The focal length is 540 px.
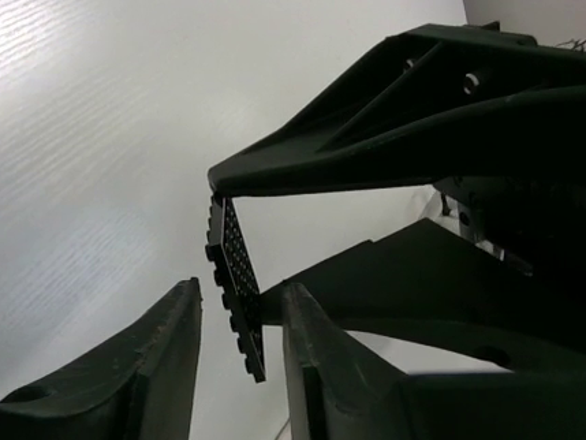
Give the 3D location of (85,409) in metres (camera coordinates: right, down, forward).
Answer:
(-0.025, 0.022, 0.062)

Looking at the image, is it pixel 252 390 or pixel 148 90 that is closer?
pixel 148 90

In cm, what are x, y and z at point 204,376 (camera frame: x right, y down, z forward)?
(-6.8, 12.0, 40.6)

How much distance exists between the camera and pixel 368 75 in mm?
176

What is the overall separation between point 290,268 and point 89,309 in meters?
0.196

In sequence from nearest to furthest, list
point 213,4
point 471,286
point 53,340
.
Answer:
point 471,286 < point 53,340 < point 213,4

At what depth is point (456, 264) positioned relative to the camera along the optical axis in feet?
0.585

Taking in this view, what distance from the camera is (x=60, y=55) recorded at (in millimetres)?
307

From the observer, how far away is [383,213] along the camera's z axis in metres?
0.601

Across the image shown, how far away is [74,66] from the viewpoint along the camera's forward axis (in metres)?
0.313

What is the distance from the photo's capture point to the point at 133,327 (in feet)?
0.348

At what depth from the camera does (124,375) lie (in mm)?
82

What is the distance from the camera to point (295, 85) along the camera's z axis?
0.474m

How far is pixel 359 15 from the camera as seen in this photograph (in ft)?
1.792

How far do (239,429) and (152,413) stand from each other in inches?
14.78

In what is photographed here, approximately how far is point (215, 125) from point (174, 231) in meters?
0.087

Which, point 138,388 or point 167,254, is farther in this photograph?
point 167,254

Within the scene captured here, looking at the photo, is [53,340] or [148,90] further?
[148,90]

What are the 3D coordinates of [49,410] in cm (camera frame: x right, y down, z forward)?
(-2.8, 2.2, 6.0)

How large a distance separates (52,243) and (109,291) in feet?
0.167

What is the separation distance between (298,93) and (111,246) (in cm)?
22.5

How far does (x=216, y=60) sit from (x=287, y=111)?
0.089 meters

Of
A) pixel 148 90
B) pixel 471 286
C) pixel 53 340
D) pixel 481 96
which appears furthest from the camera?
pixel 148 90
